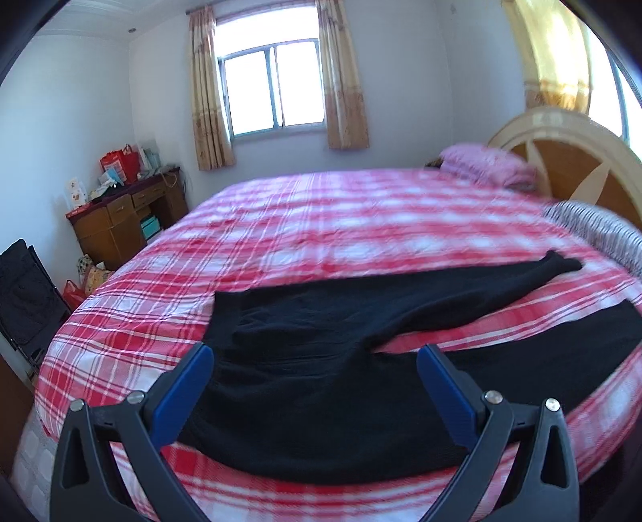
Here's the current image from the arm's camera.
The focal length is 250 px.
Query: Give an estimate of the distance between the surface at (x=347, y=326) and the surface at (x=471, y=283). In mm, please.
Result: 249 mm
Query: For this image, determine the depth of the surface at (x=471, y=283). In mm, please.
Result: 376 mm
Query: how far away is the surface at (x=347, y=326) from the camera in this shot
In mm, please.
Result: 329 mm
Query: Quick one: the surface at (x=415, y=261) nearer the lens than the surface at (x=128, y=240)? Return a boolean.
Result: true
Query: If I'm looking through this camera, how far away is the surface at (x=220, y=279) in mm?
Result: 483 mm
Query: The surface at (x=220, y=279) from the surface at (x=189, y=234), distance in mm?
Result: 307 mm
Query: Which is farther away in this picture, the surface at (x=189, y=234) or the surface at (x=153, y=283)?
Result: the surface at (x=189, y=234)
